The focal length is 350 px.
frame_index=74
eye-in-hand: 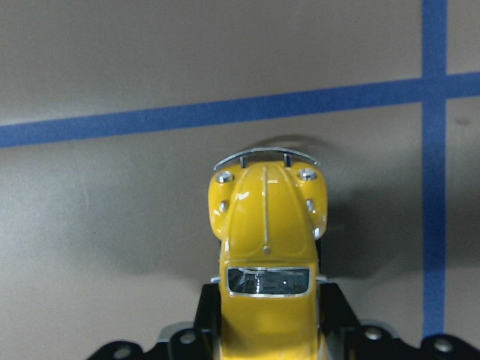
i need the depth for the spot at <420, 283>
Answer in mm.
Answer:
166 millimeters.
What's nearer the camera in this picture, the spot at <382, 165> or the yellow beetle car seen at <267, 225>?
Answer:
The yellow beetle car seen at <267, 225>.
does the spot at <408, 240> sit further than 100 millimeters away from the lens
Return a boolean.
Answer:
True
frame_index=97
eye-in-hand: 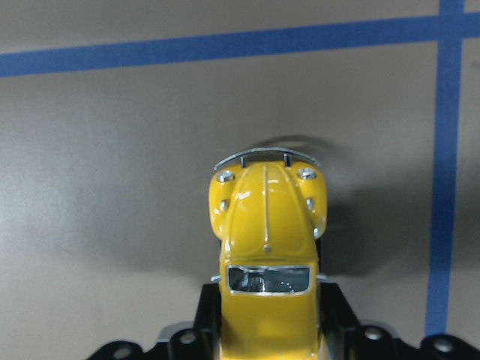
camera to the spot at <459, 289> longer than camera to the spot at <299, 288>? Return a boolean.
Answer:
True
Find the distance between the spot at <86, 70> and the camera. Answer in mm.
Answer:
157 millimeters.
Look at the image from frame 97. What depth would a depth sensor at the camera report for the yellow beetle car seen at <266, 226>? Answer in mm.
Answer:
127 millimeters.
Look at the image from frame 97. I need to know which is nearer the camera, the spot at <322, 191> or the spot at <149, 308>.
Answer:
The spot at <322, 191>.
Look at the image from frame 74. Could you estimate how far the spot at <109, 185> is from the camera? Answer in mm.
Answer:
165 millimeters.
